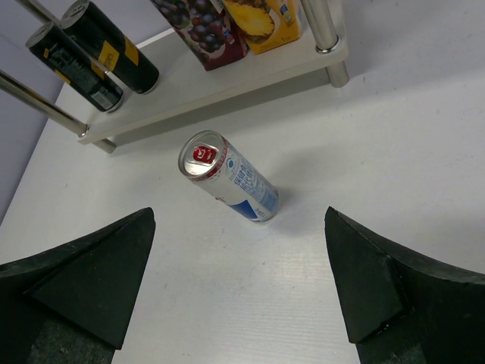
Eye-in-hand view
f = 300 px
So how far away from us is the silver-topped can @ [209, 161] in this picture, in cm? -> 26.9 centimeters
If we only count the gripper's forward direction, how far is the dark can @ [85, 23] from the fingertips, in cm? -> 32.7 centimeters
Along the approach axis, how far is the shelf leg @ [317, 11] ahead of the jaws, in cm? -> 25.4 centimeters
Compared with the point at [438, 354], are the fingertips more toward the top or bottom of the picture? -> Top
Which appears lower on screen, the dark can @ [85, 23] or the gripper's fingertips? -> The gripper's fingertips
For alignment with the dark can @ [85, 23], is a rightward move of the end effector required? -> No
